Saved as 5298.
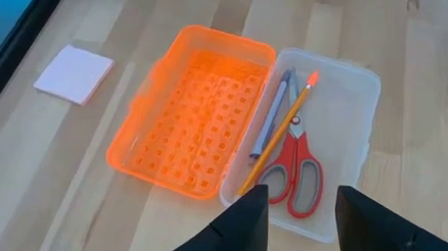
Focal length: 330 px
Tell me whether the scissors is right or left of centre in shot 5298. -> Right.
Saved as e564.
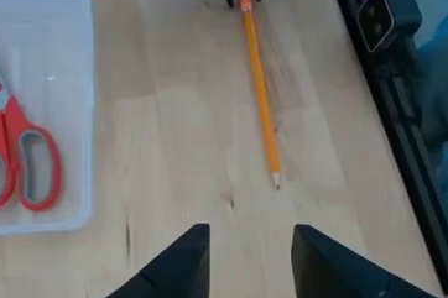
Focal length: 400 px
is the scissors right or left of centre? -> Left.
